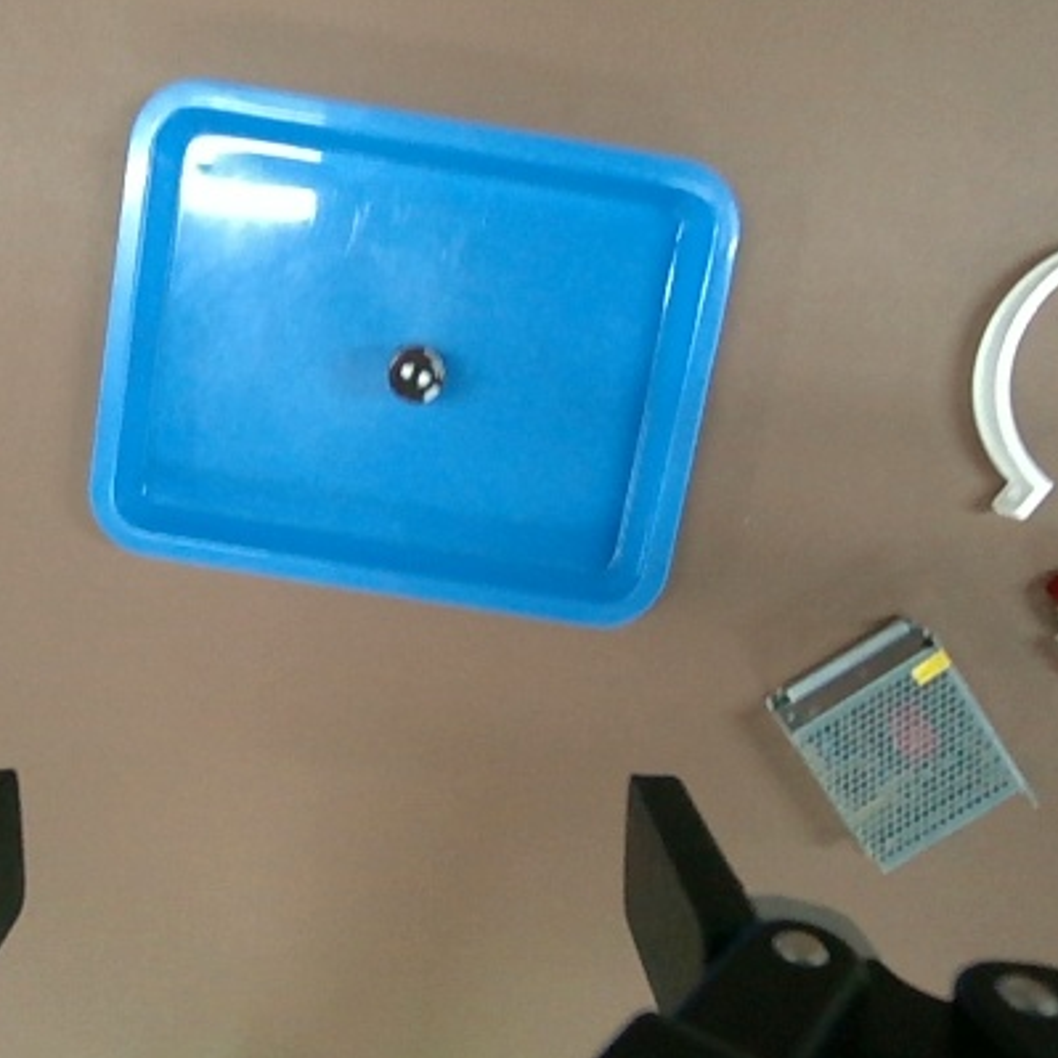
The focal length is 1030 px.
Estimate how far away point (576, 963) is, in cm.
66.4
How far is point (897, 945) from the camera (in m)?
0.662
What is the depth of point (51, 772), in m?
0.642
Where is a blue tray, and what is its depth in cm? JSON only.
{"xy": [144, 324], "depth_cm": 58.3}
